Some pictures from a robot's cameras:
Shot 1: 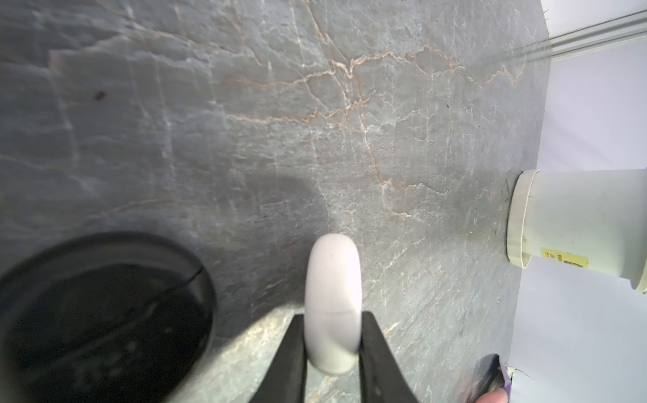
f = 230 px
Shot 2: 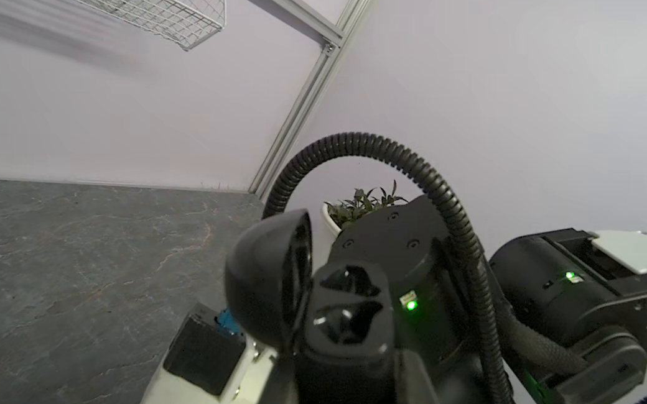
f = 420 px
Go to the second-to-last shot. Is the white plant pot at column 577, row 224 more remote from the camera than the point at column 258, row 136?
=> yes
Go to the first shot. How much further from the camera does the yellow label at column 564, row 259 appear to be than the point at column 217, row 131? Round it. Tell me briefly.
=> About 26 cm further away.
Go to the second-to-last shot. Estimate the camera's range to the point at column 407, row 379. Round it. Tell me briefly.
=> 19 cm from the camera.
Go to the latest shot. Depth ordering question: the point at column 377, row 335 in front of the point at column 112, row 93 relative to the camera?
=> yes
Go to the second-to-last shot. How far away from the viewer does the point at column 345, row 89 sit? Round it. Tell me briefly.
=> Maybe 12 cm.
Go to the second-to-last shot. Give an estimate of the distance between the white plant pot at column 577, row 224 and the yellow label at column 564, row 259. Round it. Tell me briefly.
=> ~7 cm
